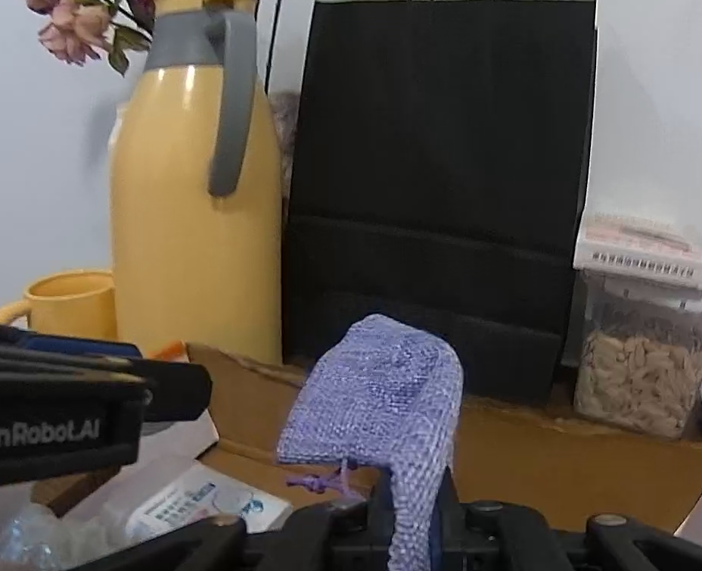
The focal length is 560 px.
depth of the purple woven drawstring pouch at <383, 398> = 6 inches
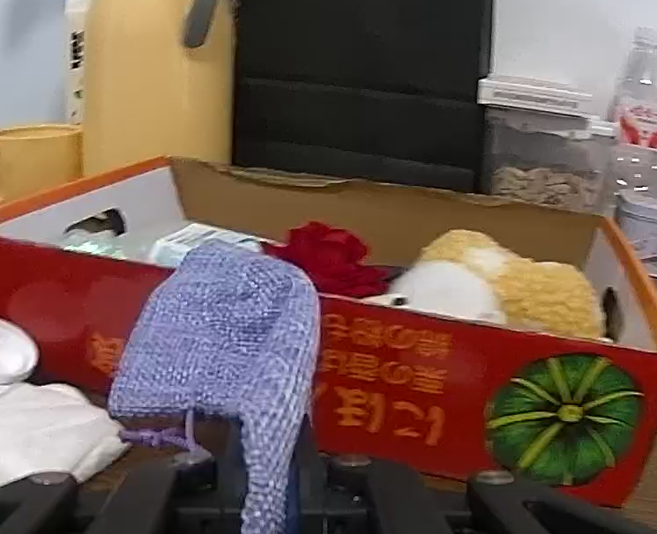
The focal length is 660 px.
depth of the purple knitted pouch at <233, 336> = 6 inches
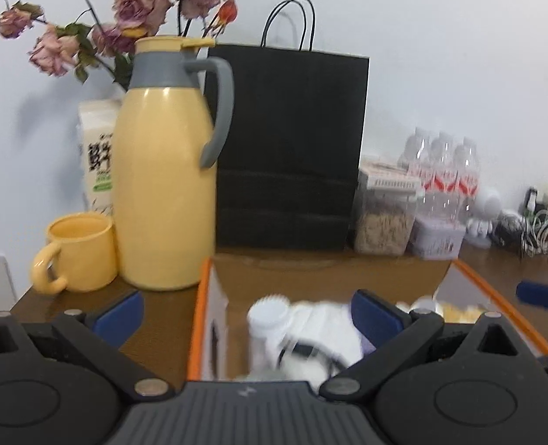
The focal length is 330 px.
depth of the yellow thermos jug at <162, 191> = 14 inches
